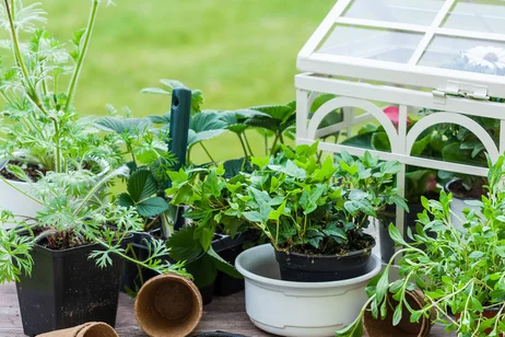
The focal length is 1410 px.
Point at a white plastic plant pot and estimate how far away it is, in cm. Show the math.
Pixel: (300, 298)
Opposite edges: (246, 288), (360, 310)
Size in pixels = √((360 - 246)² + (310 - 288)²) = 116 px
Actual size ≈ 11.7 cm
Depth = focal length × actual size / size in pixels = 1410 × 11.7 / 116 = 142.2 cm
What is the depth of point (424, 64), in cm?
150.6
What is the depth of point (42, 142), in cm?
137.5
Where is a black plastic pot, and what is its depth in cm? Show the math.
Pixel: (68, 290)
Opposite edges: (19, 303), (119, 277)
Size in pixels = √((119 - 19)² + (303 - 277)²) = 103 px
Actual size ≈ 10.3 cm
Depth = focal length × actual size / size in pixels = 1410 × 10.3 / 103 = 141.0 cm
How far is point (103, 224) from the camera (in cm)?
140.1
